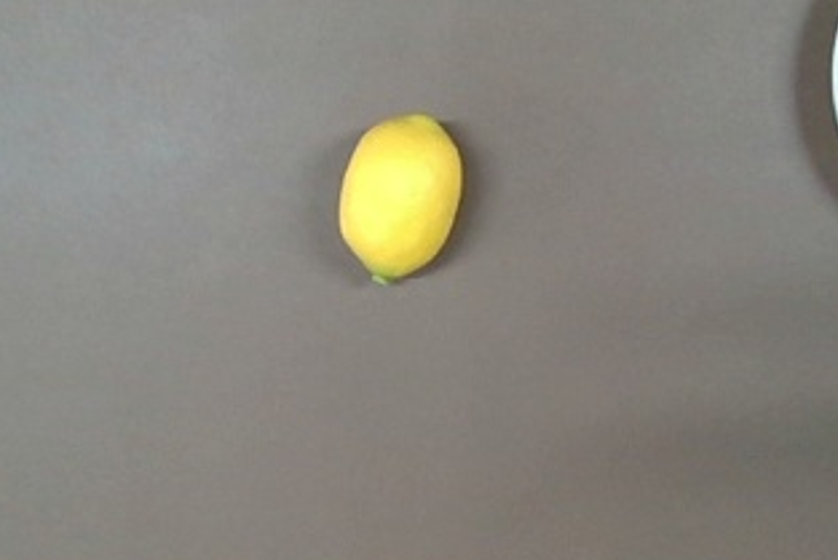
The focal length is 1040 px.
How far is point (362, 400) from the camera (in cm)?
60.7
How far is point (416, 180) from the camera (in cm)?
53.0
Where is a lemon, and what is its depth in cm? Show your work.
Location: (405, 164)
Edge pixels: (401, 116), (401, 277)
Span in pixels = 277 − 116 = 161 px
Physical span ≈ 8.4 cm
Depth = focal length × physical span / span in pixels = 1040 × 8.4 / 161 = 54.3 cm
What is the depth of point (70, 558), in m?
0.62
